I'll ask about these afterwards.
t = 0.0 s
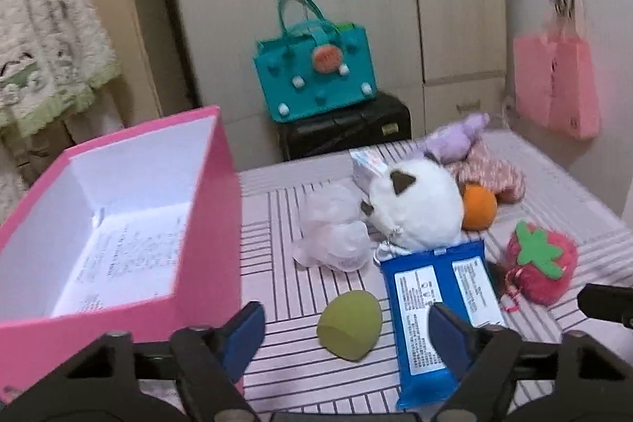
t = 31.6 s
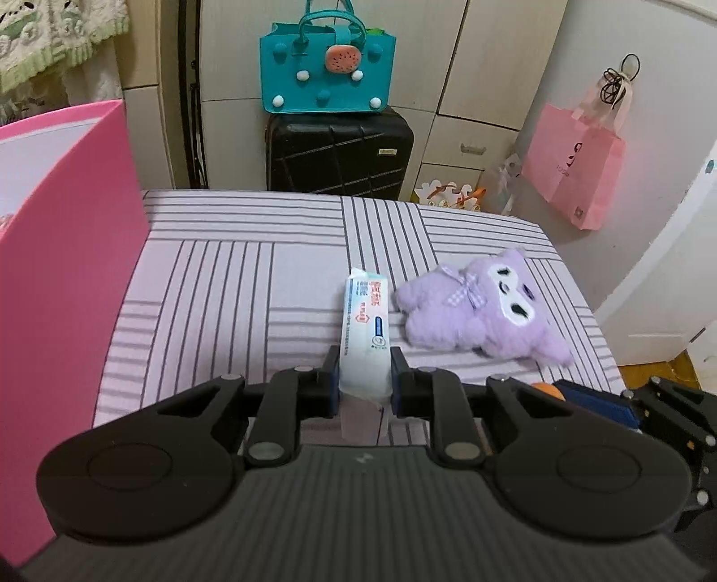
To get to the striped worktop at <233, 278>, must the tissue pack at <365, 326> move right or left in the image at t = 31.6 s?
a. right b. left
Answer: b
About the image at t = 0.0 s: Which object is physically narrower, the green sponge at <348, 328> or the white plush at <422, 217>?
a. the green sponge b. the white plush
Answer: a
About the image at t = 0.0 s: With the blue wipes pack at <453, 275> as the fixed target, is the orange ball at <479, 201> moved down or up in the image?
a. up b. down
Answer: b
